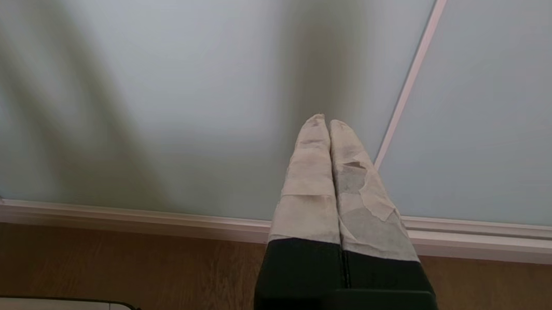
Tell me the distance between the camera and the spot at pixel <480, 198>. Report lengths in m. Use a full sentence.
From the viewpoint of this photo, the spot at pixel <480, 198> is 0.686 m away.

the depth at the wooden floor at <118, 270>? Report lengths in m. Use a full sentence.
Seen from the camera, the wooden floor at <118, 270> lies at a depth of 0.813 m.

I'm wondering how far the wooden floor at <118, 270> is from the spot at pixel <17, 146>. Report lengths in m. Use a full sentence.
Measured in 3D, the distance from the spot at pixel <17, 146> to the wooden floor at <118, 270> is 0.348 m.

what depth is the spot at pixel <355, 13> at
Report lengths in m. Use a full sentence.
The spot at pixel <355, 13> appears at a camera distance of 0.396 m.

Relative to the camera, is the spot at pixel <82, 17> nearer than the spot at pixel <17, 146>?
Yes

